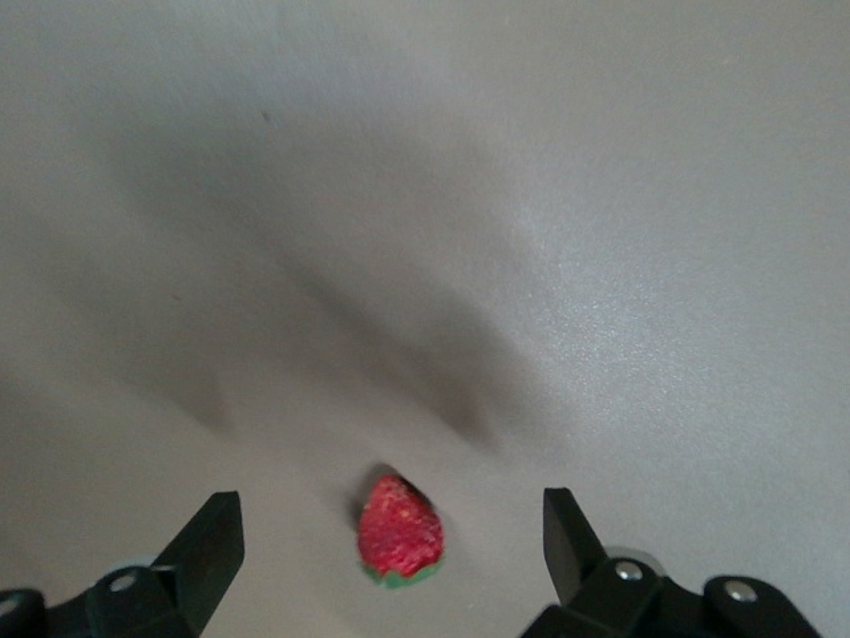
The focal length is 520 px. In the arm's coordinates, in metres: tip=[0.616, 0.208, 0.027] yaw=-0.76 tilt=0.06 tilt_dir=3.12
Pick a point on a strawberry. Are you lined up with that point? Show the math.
Strawberry: at (400, 528)
Where the gripper would land: (402, 466)
Offset right in the picture ≈ 0.001 m
Offset up in the picture ≈ -0.014 m
Picture right, in the arm's axes = (cos(yaw), sin(yaw)) = (cos(-0.76), sin(-0.76)) = (0.725, -0.689)
Picture up, in the arm's axes = (-sin(yaw), cos(yaw)) = (0.689, 0.725)
Move = offset right · picture right + offset up · picture up = 0.001 · (0.725, -0.689) + (-0.014) · (0.689, 0.725) = (-0.009, -0.011) m
Target = tip + move = (0.616, 0.208) + (-0.009, -0.011) = (0.607, 0.197) m
Distance to move = √((-0.009)² + (-0.011)²) = 0.014 m
Lined up (within 0.02 m)? 0.014 < 0.02, so yes
